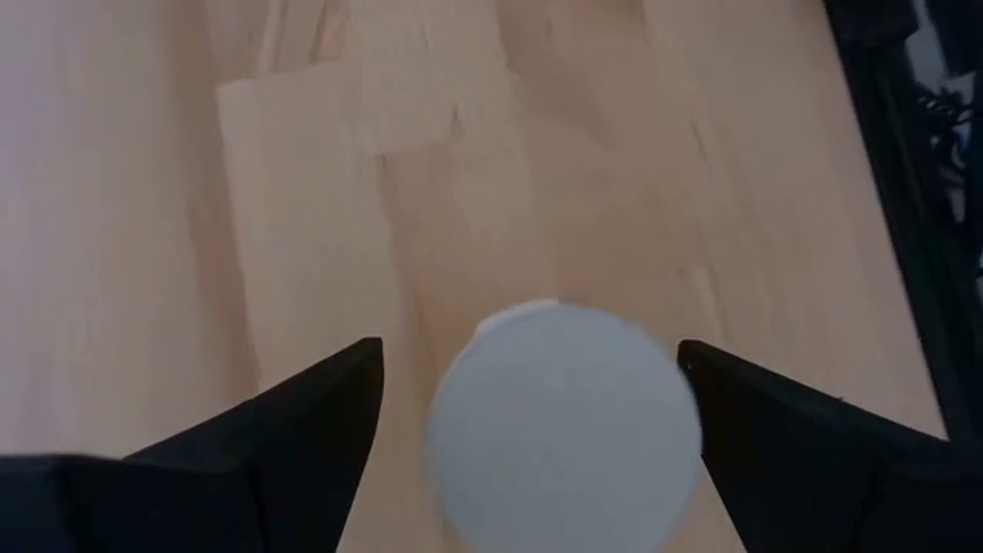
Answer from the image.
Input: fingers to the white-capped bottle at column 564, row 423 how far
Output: It's 28 mm.
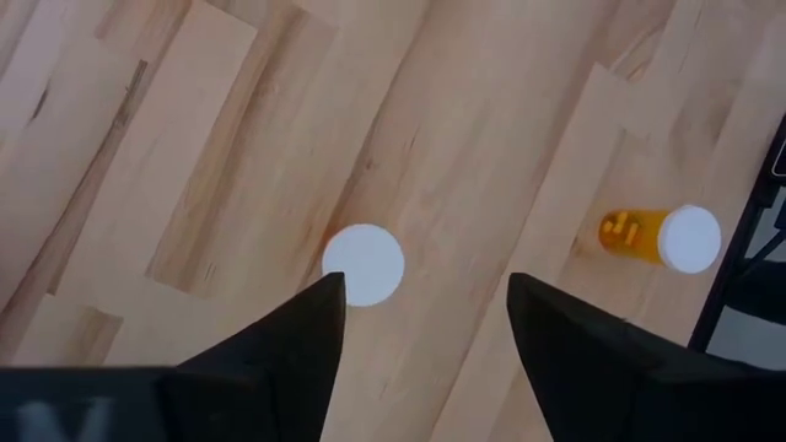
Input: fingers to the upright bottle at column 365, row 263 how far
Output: It's 108 mm.
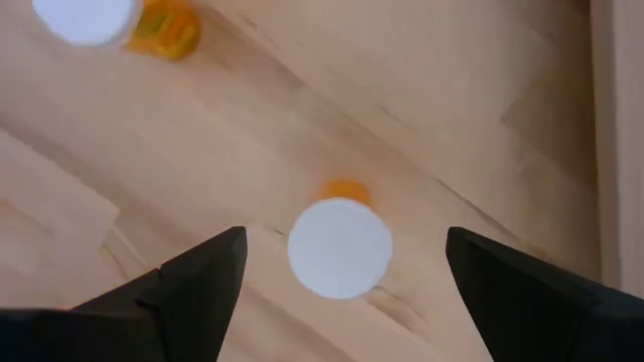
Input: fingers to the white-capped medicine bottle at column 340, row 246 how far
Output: It's 31 mm.
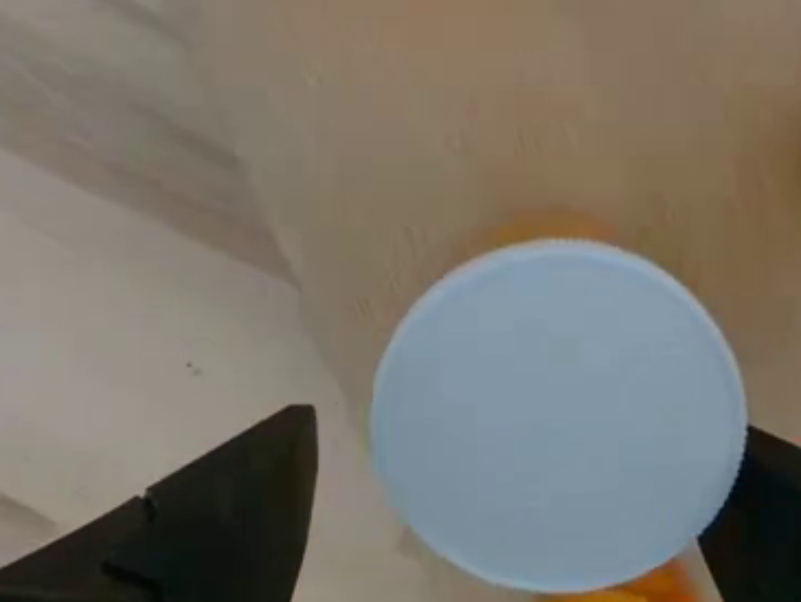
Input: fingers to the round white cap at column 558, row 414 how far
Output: It's 30 mm.
